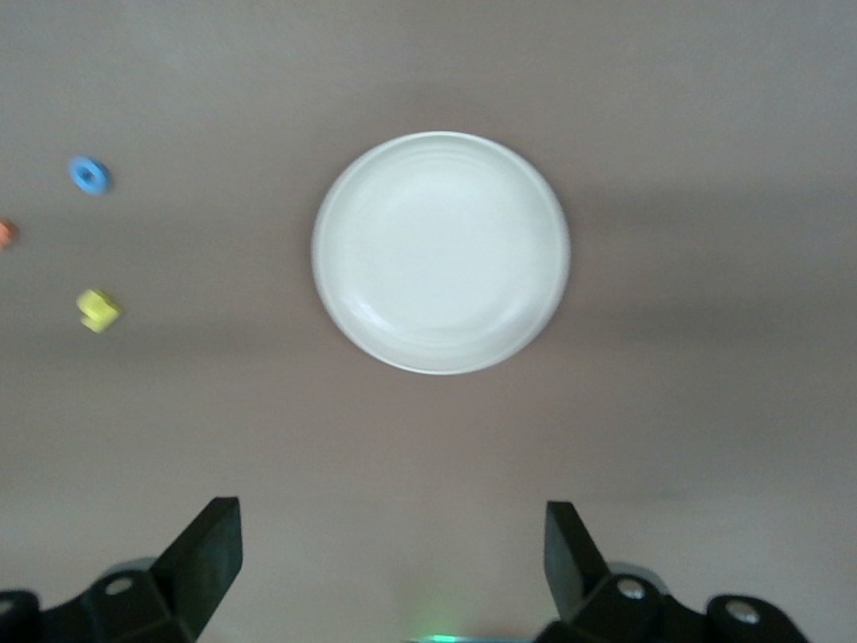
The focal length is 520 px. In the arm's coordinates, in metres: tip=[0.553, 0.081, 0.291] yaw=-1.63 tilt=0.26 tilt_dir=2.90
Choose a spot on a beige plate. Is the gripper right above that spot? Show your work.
Beige plate: pixel (441, 251)
Where the gripper would land: (431, 269)
Error right in the image ≈ 0.008 m
Error up in the image ≈ 0.016 m
Image right, in the arm's axes = (cos(yaw), sin(yaw)) = (cos(-1.63), sin(-1.63)) = (-0.059, -0.998)
Image up, in the arm's axes = (-sin(yaw), cos(yaw)) = (0.998, -0.059)
Move = error right × image right + error up × image up = 0.008 × (-0.059, -0.998) + 0.016 × (0.998, -0.059) = (0.015, -0.009) m
Target = tip + move = (0.553, 0.081) + (0.015, -0.009) = (0.568, 0.072) m
Length of the move = √(0.015² + (-0.009)²) = 0.017 m
Lined up (within 0.02 m)? 0.017 < 0.02, so yes
